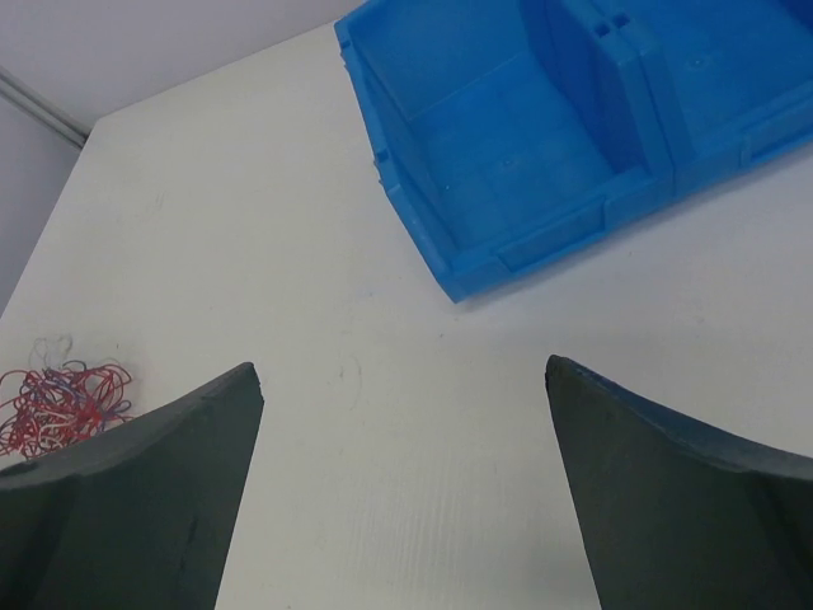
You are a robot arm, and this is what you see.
Would the gripper have to move left or right to meet the blue divided bin at pixel 535,123? Answer in JSON.
Answer:
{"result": "right"}
20 in forward along the gripper axis — would that still leave it short of the blue divided bin at pixel 535,123? Answer in JSON.
Answer:
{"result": false}
